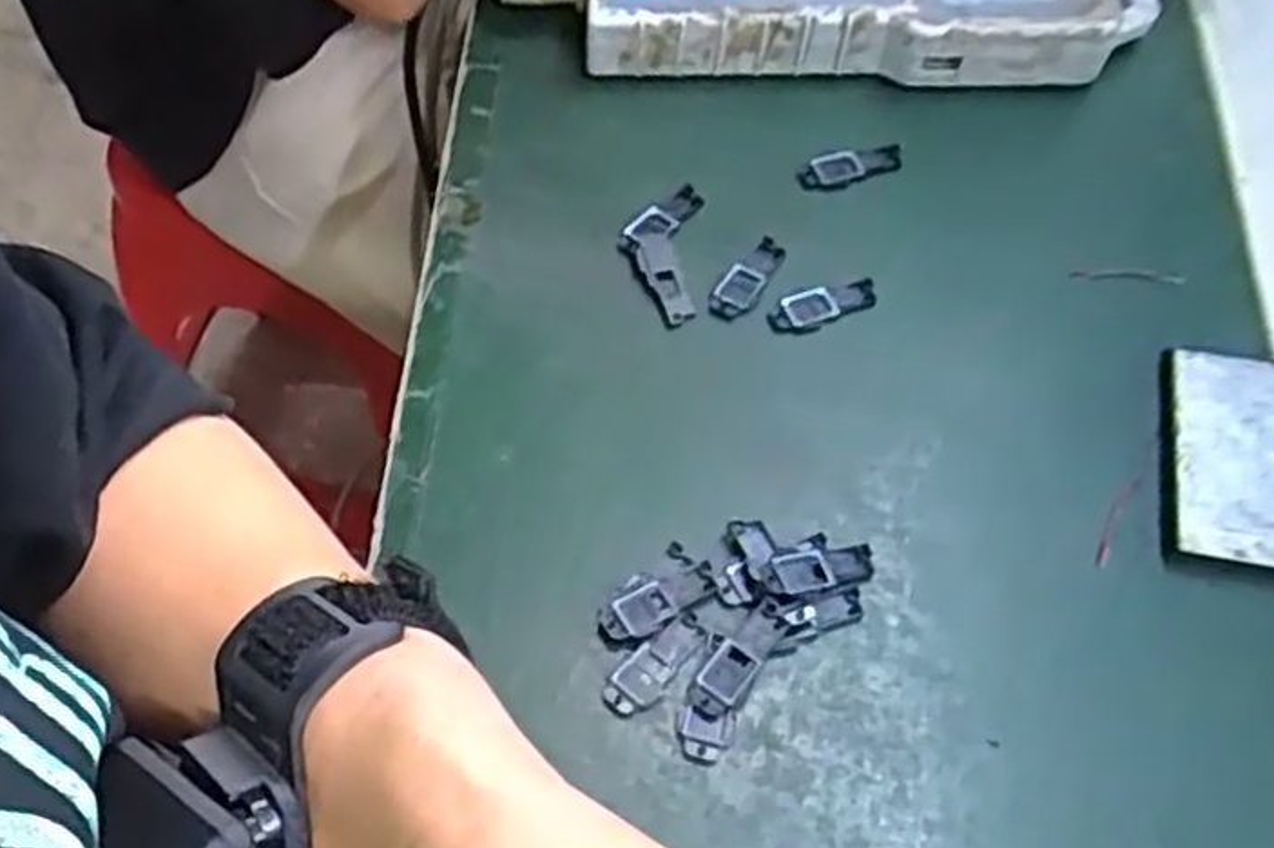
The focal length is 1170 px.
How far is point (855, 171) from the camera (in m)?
0.45
